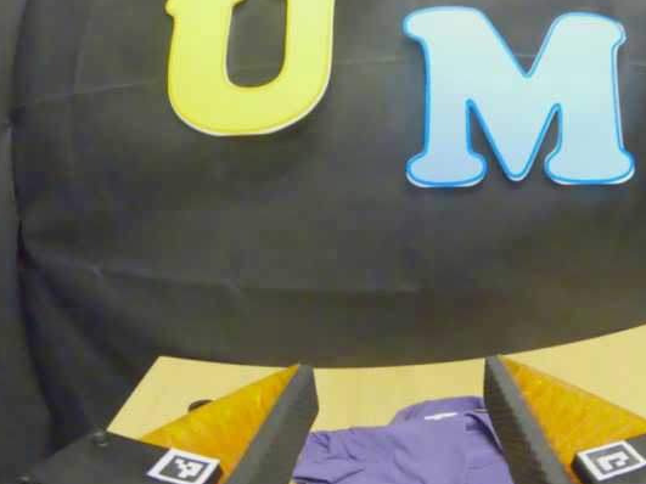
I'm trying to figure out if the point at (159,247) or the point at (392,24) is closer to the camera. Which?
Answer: the point at (392,24)
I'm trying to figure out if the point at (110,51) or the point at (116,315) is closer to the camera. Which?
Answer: the point at (110,51)
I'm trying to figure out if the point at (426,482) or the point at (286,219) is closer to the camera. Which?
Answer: the point at (426,482)
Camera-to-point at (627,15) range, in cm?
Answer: 42.0 cm
